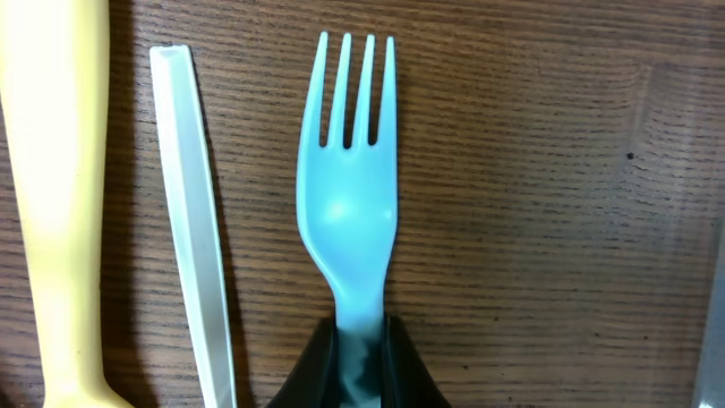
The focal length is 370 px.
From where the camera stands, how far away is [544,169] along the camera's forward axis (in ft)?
0.33

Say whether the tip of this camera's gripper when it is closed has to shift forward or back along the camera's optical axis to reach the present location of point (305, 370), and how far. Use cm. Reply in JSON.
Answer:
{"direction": "back", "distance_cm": 2.9}

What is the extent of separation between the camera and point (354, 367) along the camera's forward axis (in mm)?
93

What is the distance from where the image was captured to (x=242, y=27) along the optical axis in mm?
87

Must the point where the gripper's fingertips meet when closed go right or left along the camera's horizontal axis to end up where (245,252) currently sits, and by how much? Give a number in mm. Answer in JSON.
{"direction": "left", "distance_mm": 30}

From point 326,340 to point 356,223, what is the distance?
0.092 ft

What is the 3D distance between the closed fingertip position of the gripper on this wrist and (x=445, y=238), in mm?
34

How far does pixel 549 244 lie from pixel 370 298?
0.175 feet

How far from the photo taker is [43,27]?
76mm

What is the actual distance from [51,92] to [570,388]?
156 millimetres

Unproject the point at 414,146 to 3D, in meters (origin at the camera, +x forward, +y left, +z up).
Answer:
(0.095, -0.013, 0.015)

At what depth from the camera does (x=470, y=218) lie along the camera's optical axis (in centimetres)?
10.0

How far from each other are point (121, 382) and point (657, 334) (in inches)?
6.13

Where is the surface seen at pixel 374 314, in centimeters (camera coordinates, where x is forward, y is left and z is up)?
(9.4, -0.3, -2.8)

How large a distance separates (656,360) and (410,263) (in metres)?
0.09

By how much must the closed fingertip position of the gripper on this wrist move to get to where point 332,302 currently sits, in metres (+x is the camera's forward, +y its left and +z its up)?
(0.005, 0.007, 0.007)

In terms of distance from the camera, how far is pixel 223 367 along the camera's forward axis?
9.9 cm

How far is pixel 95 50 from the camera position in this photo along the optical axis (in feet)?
0.26

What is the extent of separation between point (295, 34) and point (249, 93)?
0.059 feet

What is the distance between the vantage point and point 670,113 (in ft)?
0.33

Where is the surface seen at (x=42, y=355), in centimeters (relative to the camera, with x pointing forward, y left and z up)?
(8.6, 7.5, -3.5)

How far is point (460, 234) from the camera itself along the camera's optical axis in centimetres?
10.0
